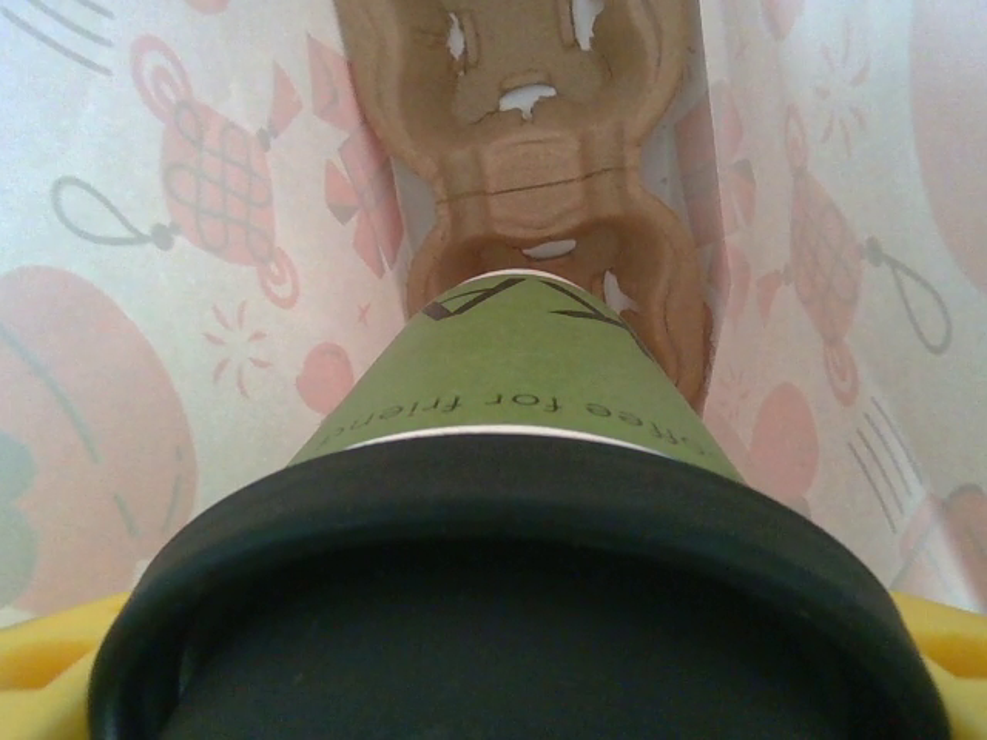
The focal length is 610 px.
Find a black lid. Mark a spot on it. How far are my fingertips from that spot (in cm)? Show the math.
Where the fingertips would meet: pixel (496, 600), depth ≈ 9.3 cm
Black lid: pixel (440, 586), depth ≈ 5.2 cm
Forward = object depth - fingertip depth = 5.2 - 9.3 = -4.1 cm
Right of the fingertips ≈ -0.5 cm
Down from the fingertips ≈ -1.7 cm
Distance = √(forward² + right² + down²) = √((-4.1)² + (-0.5)² + (-1.7)²) = 4.5 cm
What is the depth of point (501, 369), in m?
0.08
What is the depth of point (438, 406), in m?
0.07
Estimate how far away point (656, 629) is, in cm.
5.1
